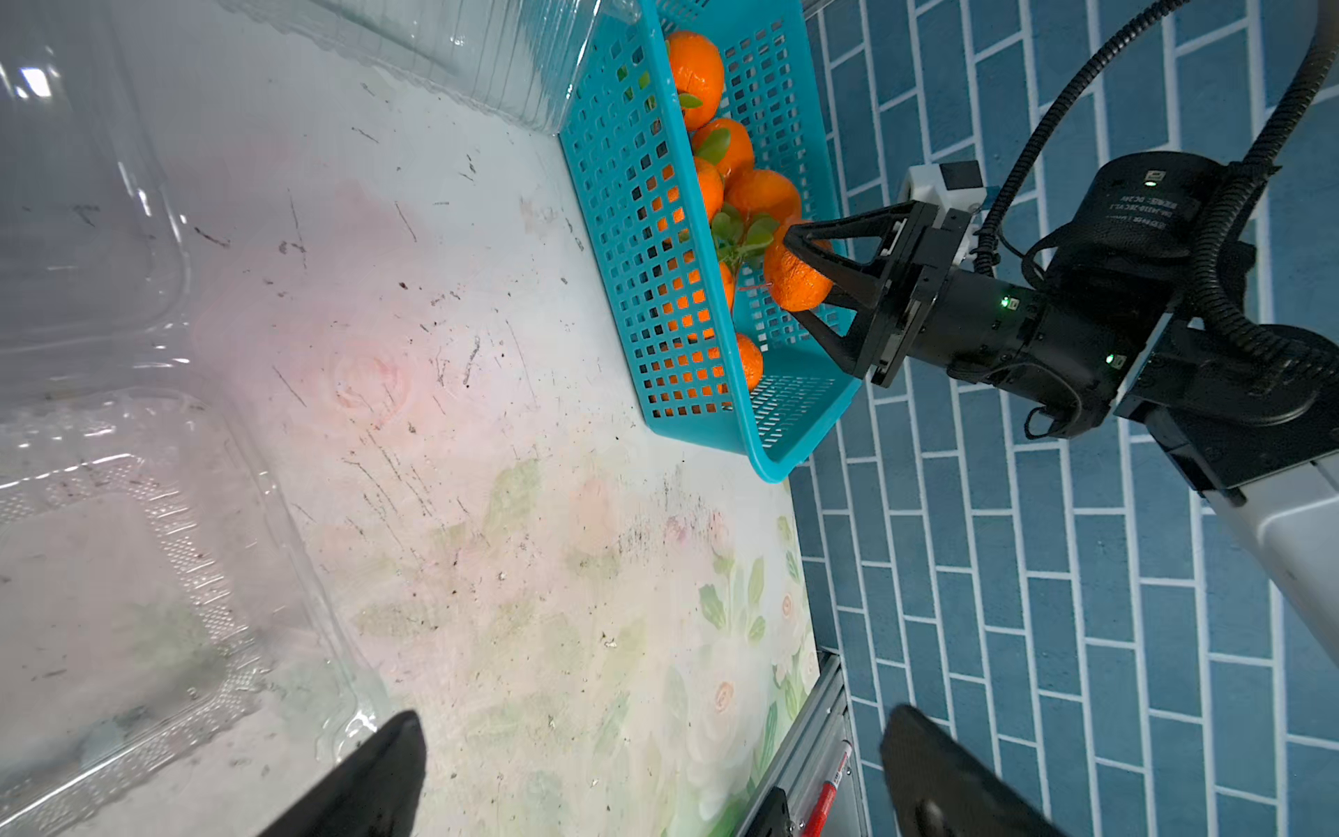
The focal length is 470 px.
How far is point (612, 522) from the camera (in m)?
0.331
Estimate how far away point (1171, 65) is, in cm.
38.4
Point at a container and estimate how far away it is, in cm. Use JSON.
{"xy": [188, 692], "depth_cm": 16.3}
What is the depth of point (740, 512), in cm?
47.3
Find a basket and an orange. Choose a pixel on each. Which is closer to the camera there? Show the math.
Basket: at (625, 137), depth ≈ 26.6 cm
Orange: at (797, 286), depth ≈ 34.1 cm
Compare the depths: 26.6 < 34.1
Closer to the camera: basket
